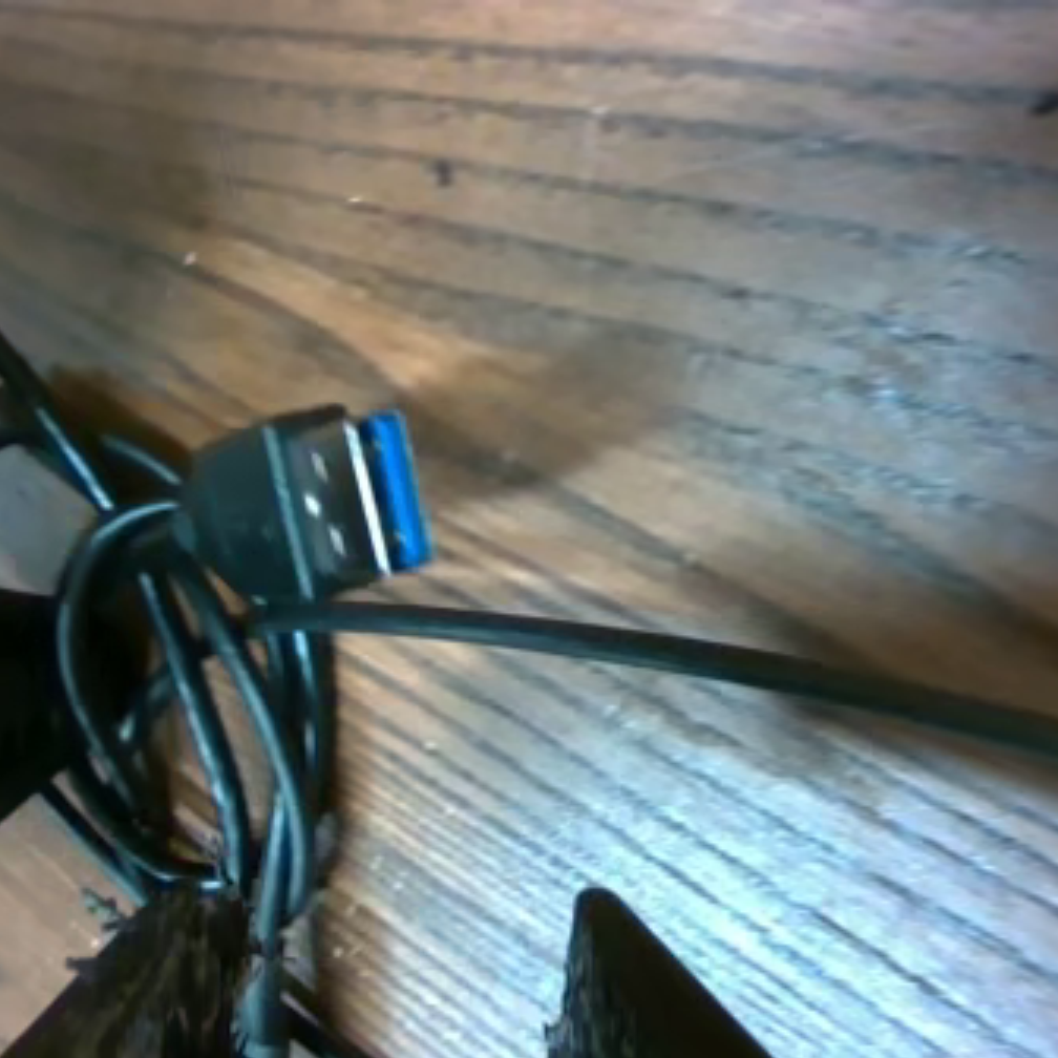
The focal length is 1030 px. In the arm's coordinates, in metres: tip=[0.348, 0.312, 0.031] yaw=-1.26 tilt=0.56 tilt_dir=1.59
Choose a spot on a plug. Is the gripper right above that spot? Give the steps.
Plug: pixel (303, 514)
Spot straight below the gripper: (574, 769)
Error right in the picture ≈ -0.018 m
Error up in the picture ≈ 0.036 m
Picture right, in the arm's axes = (cos(yaw), sin(yaw)) = (cos(-1.26), sin(-1.26)) = (0.306, -0.952)
Picture up, in the arm's axes = (-sin(yaw), cos(yaw)) = (0.952, 0.306)
Move = error right × picture right + error up × picture up = -0.018 × (0.306, -0.952) + 0.036 × (0.952, 0.306) = (0.029, 0.028) m
Goal = tip + move = (0.348, 0.312) + (0.029, 0.028) = (0.377, 0.340) m
Distance to move = √(0.029² + 0.028²) = 0.040 m
Lined up (within 0.02 m)? 0.040 ≥ 0.02, so no
